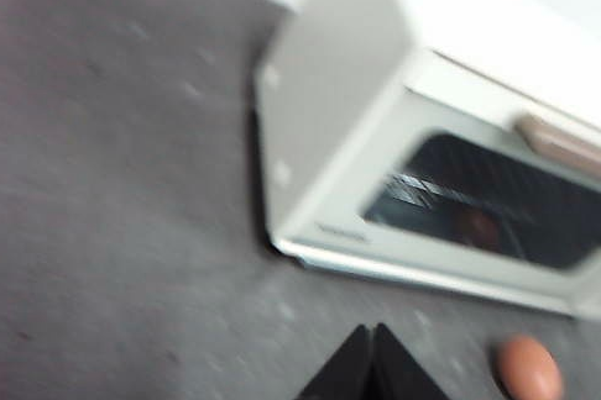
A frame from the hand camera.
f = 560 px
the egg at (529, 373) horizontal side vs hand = right
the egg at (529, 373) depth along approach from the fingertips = 0.258 m
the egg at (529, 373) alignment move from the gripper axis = right: 0.120 m, down: 0.204 m
